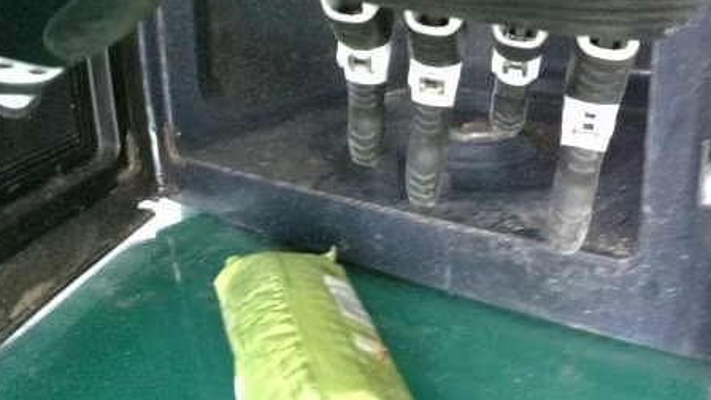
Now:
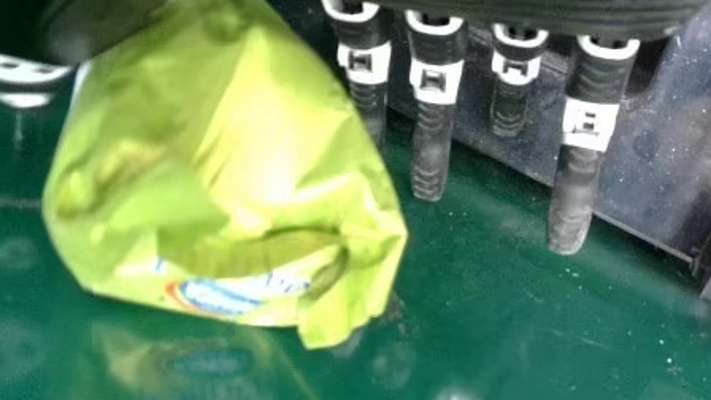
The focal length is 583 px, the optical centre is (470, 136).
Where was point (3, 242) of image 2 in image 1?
out of view
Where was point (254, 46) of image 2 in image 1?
out of view
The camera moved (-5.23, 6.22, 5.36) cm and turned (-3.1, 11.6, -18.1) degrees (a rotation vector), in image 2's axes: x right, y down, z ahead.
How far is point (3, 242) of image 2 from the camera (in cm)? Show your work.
In image 1: out of view, so can't triangulate
Estimated depth: about 8.1 cm
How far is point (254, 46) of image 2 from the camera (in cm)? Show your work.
In image 1: out of view, so can't triangulate
Estimated depth: about 7.9 cm
